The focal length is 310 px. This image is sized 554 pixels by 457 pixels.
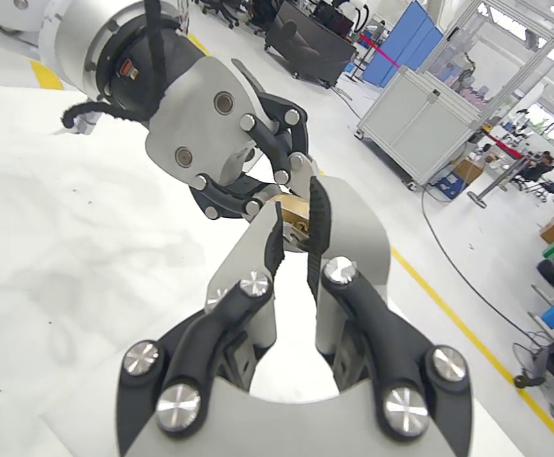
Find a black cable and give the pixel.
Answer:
(154, 24)

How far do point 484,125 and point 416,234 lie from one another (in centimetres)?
141.4

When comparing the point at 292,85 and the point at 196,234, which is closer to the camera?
the point at 196,234

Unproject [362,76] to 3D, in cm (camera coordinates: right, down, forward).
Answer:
(180.3, -311.3, 598.9)

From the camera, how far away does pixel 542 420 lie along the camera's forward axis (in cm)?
163.4

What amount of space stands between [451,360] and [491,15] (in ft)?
12.855

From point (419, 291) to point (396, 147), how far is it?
6.224 ft

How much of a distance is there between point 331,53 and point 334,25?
394 millimetres

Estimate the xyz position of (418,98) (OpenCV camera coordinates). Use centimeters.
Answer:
(148.8, -134.2, 301.6)

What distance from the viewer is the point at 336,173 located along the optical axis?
8.315ft

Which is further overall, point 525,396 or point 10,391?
point 525,396

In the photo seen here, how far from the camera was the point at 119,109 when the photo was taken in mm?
158

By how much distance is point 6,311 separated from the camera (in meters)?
0.249

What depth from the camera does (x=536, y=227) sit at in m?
4.675

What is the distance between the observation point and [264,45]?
14.067 feet

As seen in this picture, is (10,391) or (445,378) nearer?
(445,378)

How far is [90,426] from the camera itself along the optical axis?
23.1 centimetres

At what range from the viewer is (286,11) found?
3801 mm
